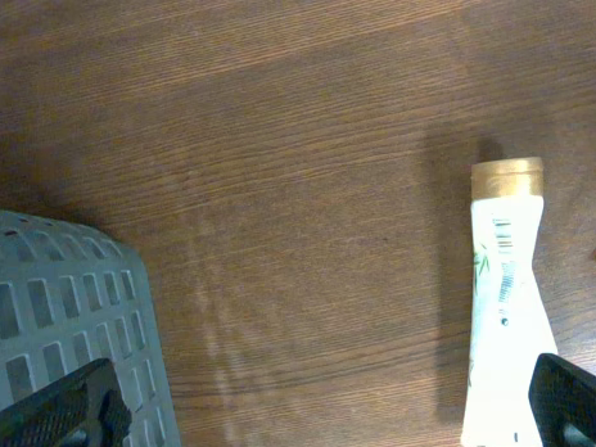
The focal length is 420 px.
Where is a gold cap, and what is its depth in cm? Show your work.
Location: (510, 177)
Edges: (505, 159), (508, 196)
Apparent span = √((508 − 505)² + (196 − 159)²) = 37 px
Physical span ≈ 2.7 cm
Distance = focal length × physical span ÷ apparent span = 420 × 2.7 ÷ 37 = 30.6 cm
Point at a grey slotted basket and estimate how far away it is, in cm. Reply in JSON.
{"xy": [34, 299], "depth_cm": 21.4}
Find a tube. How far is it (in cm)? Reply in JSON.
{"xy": [513, 335], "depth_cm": 29.7}
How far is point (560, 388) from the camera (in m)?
0.082
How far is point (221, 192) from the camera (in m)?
0.357
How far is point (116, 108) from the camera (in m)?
0.368
